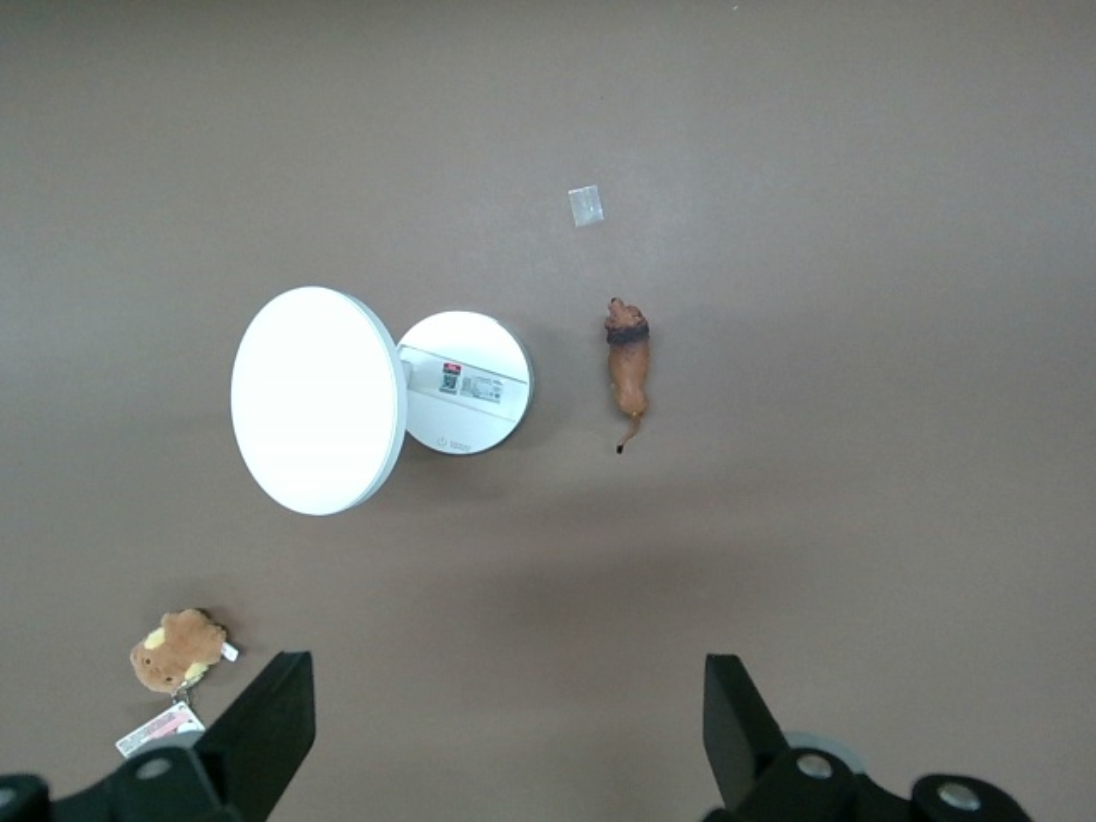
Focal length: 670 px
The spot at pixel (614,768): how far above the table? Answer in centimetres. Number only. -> 0.0
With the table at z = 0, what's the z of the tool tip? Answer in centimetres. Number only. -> 41.4
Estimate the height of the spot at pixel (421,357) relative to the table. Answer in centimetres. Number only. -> 2.8
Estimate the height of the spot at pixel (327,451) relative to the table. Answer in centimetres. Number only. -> 24.6
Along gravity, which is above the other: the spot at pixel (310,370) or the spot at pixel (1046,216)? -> spot at pixel (310,370)
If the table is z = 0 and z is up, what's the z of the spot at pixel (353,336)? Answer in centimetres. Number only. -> 24.9
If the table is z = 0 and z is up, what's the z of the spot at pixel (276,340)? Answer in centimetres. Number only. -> 23.1
